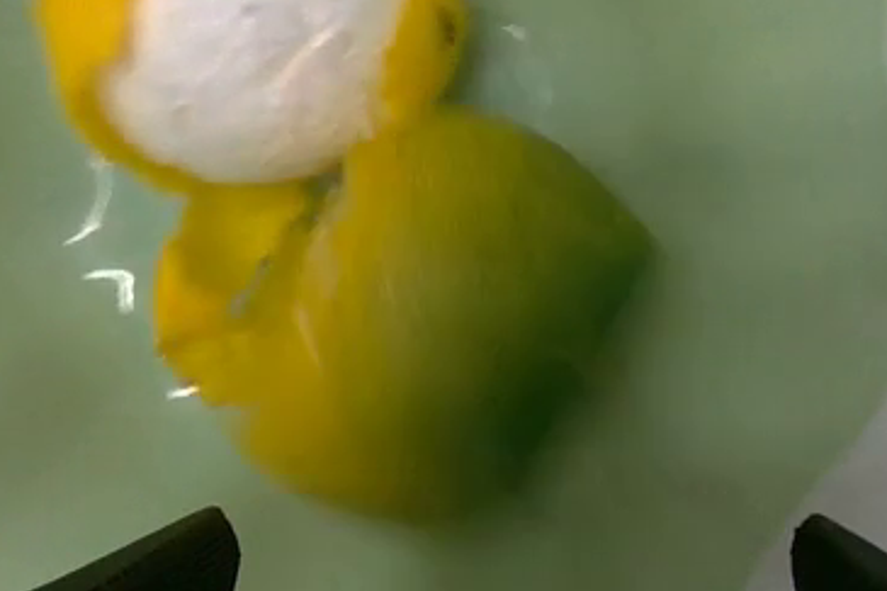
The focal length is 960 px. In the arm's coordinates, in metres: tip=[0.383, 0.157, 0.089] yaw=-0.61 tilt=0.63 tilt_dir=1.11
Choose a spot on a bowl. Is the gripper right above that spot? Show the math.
Bowl: at (747, 76)
Where the gripper would land: (549, 445)
Gap right in the picture ≈ 0.034 m
Gap up in the picture ≈ 0.070 m
Picture right, in the arm's axes = (cos(yaw), sin(yaw)) = (cos(-0.61), sin(-0.61)) = (0.820, -0.573)
Picture up, in the arm's axes = (-sin(yaw), cos(yaw)) = (0.573, 0.820)
Move = gap right × picture right + gap up × picture up = 0.034 × (0.820, -0.573) + 0.070 × (0.573, 0.820) = (0.068, 0.038) m
New position = tip + move = (0.383, 0.157) + (0.068, 0.038) = (0.451, 0.195) m
Distance to move = √(0.068² + 0.038²) = 0.078 m
Lined up (within 0.02 m)? 0.078 ≥ 0.02, so no
